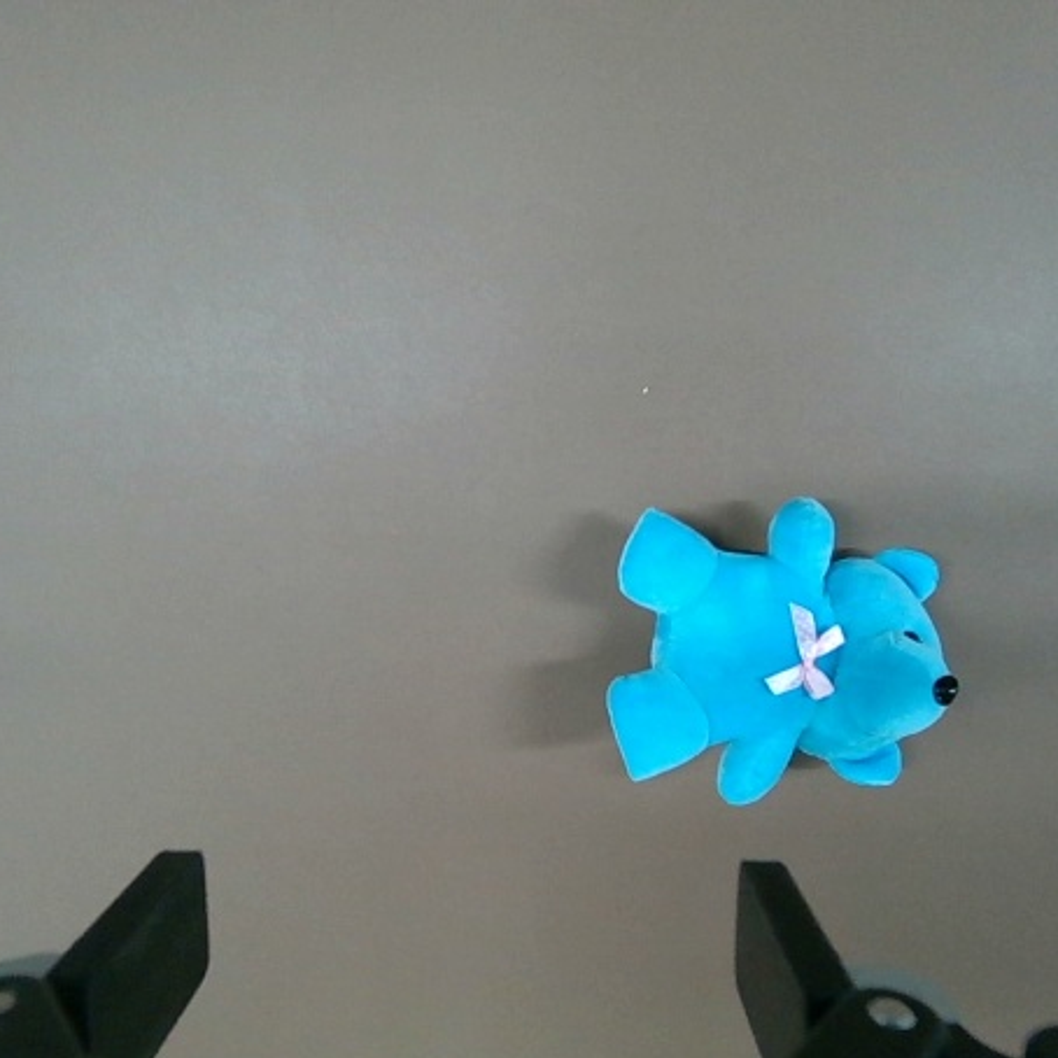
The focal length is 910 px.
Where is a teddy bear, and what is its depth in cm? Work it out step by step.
Position in the image: (798, 646)
Edge pixels: (650, 660), (938, 637)
Size in pixels = √((938 − 650)² + (660 − 637)²) = 289 px
Physical size ≈ 16.4 cm
Depth = focal length × physical size ÷ size in pixels = 910 × 16.4 ÷ 289 = 51.6 cm
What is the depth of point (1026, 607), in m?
0.542
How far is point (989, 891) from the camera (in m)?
0.573
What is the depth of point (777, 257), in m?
0.513
